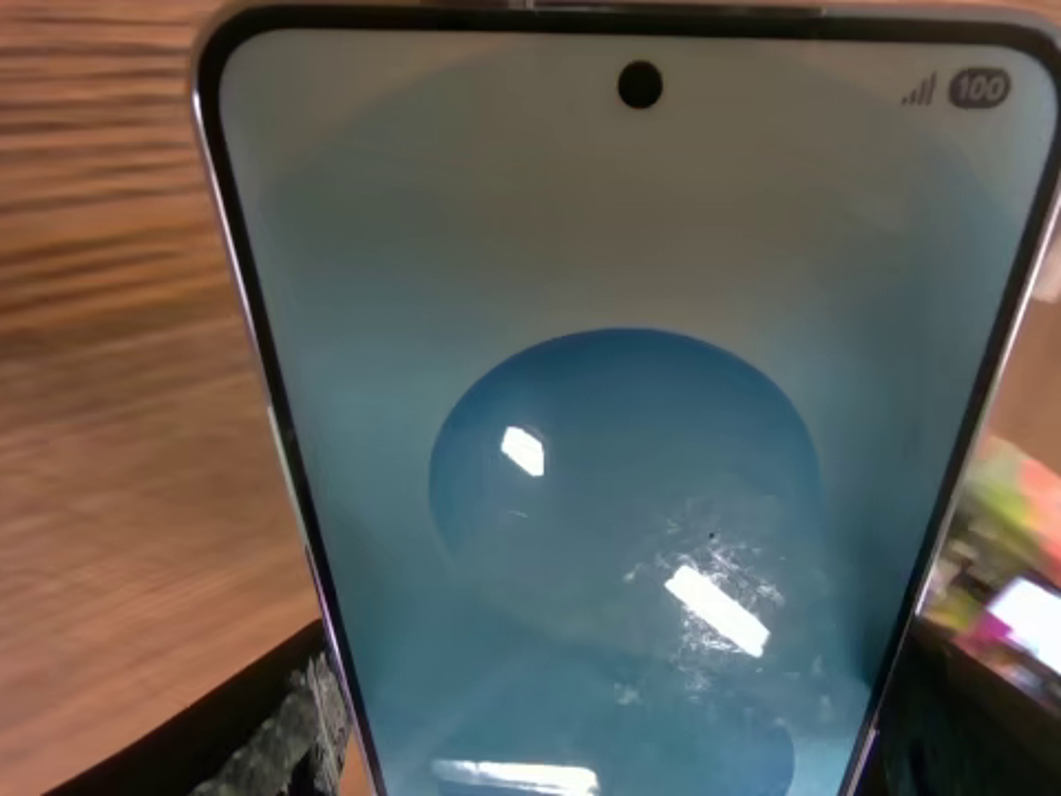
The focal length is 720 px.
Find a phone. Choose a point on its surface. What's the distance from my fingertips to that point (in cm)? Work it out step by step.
Where the fingertips would meet: at (608, 654), depth ~ 9.5 cm
Phone: at (637, 235), depth ~ 6.6 cm
Ahead = object depth - fingertip depth = 6.6 - 9.5 = -2.9 cm
Right of the fingertips ~ 0.3 cm
Down from the fingertips ~ -4.9 cm
Straight-line distance = sqrt(ahead**2 + right**2 + down**2) = sqrt((-2.9)**2 + 0.3**2 + (-4.9)**2) = 5.7 cm
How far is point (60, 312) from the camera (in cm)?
8.3
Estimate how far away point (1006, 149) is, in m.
0.061
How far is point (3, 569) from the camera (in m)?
0.100
